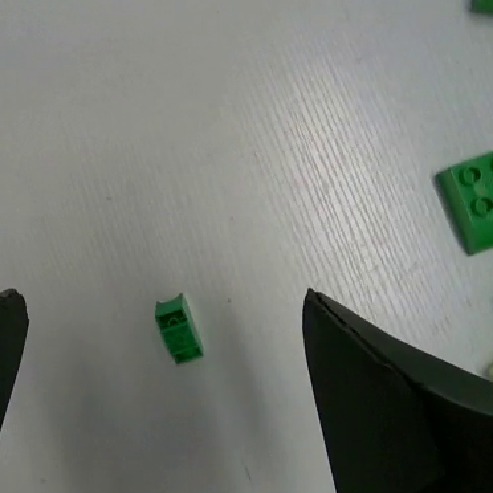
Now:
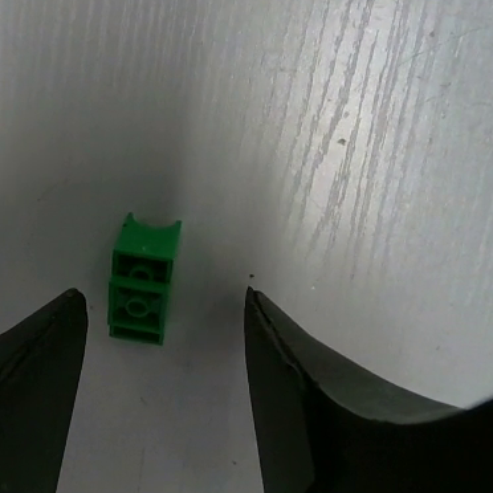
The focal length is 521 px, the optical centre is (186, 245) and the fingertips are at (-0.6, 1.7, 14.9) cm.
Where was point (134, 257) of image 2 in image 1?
[166, 315]
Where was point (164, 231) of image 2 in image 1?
[175, 299]
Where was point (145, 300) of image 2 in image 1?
[181, 333]
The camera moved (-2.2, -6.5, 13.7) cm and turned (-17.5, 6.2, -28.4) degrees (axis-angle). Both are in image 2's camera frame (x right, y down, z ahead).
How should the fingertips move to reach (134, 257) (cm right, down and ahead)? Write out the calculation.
Same point in image 1: (166, 315)
Lens distortion: small
With the camera's turn undone = (166, 315) rotated by (17.5, -6.2, 28.4) degrees = (118, 128)
Parallax in y = 128 - 257 = -129 px
Pixels from centre = 128 - 245 = -117 px
Depth = (focal length * move down - pixels from centre * move ahead) / parallax = (521 * (-6.5) - (-117) * 13.7) / (-129) = (-3386.5 - (-1602.9)) / (-129) = -1783.6 / (-129) = 13.8 cm
Right of the camera = (x - centre x) * depth / focal length = (134 - 186) * 13.8 / 521 = -1.4 cm
Down from the camera = (y - centre y) * depth / focal length = (257 - 245) * 13.8 / 521 = 0.3 cm
Offset = (right, down, depth) - fingertips = (-1.4, 0.3, 13.8) - (-0.6, 1.7, 14.9) = (-0.8, -1.4, -1.1) cm
Would closing now pinch that exact spot? maybe
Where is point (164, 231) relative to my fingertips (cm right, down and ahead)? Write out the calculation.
Same point in image 1: (175, 299)
Lens distortion: small
With the camera's turn undone = (175, 299) rotated by (17.5, -6.2, 28.4) degrees = (134, 118)
Parallax in y = 118 - 231 = -113 px
Pixels from centre = 118 - 245 = -127 px
Depth = (focal length * move down - pixels from centre * move ahead) / parallax = (521 * (-6.5) - (-127) * 13.7) / (-113) = (-3386.5 - (-1739.9)) / (-113) = -1646.6 / (-113) = 14.6 cm
Right of the camera = (x - centre x) * depth / focal length = (164 - 186) * 14.6 / 521 = -0.6 cm
Down from the camera = (y - centre y) * depth / focal length = (231 - 245) * 14.6 / 521 = -0.4 cm
Offset = (right, down, depth) - fingertips = (-0.6, -0.4, 14.6) - (-0.6, 1.7, 14.9) = (0.0, -2.1, -0.3) cm
Would closing now pinch that exact spot? maybe
